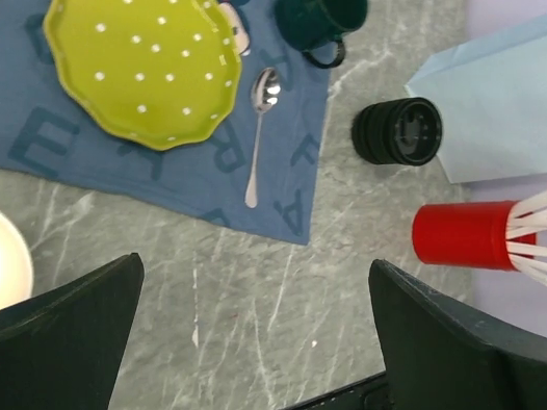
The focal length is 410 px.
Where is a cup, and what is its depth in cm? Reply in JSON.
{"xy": [399, 131], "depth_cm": 55.0}
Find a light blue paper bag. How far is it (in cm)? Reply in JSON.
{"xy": [517, 94], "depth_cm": 58.2}
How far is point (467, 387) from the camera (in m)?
0.07
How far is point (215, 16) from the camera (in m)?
0.45
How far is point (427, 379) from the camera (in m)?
0.09
